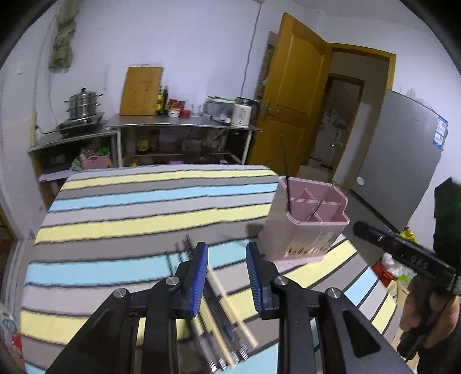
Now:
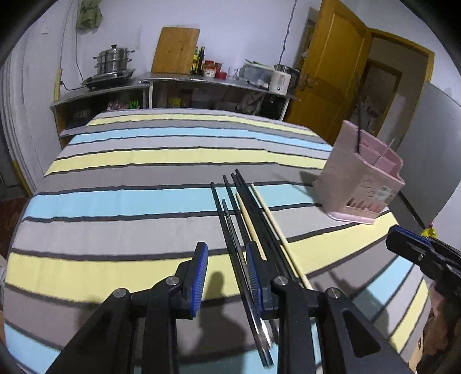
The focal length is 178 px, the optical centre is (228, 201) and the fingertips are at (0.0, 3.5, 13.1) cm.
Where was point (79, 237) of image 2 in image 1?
[74, 300]
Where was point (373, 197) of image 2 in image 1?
[313, 243]
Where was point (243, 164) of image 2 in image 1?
[193, 229]
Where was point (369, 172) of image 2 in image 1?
[301, 228]
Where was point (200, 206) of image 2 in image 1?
[158, 272]
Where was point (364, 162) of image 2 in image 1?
[294, 222]
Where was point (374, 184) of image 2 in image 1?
[309, 234]
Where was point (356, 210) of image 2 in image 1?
[299, 255]
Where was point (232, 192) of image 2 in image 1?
[182, 258]
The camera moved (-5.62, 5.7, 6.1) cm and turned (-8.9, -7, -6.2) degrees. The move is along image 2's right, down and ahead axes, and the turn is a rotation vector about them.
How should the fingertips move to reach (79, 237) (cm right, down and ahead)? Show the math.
In image 1: (74, 300)
Lens distortion: too large to triangulate
Estimated depth ≈ 14.3 cm
Right of the camera ≈ -16.8 cm
Down from the camera ≈ 4.1 cm
From the fingertips = (right, down, depth) − fingertips = (-16.8, 4.1, 14.3) − (0.0, 3.5, 13.1) = (-16.8, 0.6, 1.2) cm
Would closing now pinch that exact spot? no
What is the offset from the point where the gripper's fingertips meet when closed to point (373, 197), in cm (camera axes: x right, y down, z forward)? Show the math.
In image 1: (313, 243)
Lens distortion: too large to triangulate
Estimated depth ≈ 22.1 cm
Right of the camera ≈ 24.2 cm
Down from the camera ≈ -0.6 cm
From the fingertips = (right, down, depth) − fingertips = (24.2, -0.6, 22.1) − (0.0, 3.5, 13.1) = (24.2, -4.1, 9.0) cm
Would closing now pinch that exact spot? no
